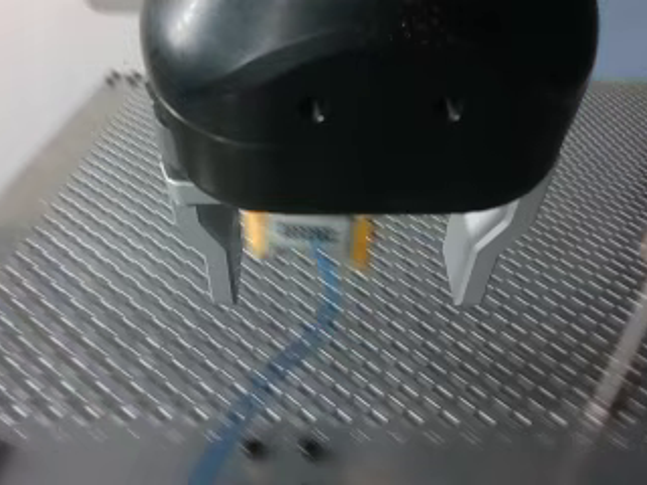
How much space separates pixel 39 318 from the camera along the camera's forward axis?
403 millimetres

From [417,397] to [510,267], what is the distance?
0.546 ft

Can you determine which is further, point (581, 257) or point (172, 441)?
point (581, 257)

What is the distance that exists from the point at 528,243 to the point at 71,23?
1106mm

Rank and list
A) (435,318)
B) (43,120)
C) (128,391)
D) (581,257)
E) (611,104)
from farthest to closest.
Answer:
(43,120), (611,104), (581,257), (435,318), (128,391)

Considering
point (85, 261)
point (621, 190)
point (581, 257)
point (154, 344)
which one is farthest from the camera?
point (621, 190)

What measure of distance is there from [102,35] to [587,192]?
3.439ft

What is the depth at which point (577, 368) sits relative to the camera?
38.4 cm

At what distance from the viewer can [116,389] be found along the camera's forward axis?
0.35 m

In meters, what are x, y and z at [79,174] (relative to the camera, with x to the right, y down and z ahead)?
(-0.236, -0.066, 0.589)

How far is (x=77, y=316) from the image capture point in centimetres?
40.6

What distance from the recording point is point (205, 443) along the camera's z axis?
1.050ft

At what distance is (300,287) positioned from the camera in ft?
1.46

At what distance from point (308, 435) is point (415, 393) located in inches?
2.81

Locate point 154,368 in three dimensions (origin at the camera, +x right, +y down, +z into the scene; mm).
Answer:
(-102, 77, 366)

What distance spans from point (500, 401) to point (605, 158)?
1.327 ft

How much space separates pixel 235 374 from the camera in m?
0.36

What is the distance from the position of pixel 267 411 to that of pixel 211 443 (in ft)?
0.12

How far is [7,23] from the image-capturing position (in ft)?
4.12

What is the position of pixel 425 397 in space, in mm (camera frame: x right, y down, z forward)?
(59, 90, 357)

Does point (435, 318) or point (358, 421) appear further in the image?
point (435, 318)

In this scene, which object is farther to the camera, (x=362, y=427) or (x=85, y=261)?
(x=85, y=261)

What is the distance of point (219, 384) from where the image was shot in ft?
1.17
